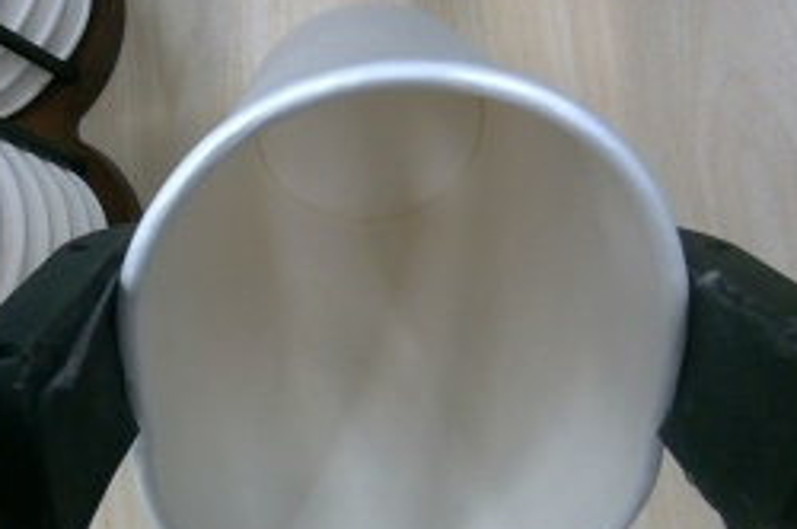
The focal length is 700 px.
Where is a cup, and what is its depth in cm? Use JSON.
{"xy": [403, 301], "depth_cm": 17.7}
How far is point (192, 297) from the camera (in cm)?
11.2
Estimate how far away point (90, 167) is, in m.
0.259
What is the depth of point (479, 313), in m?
0.162
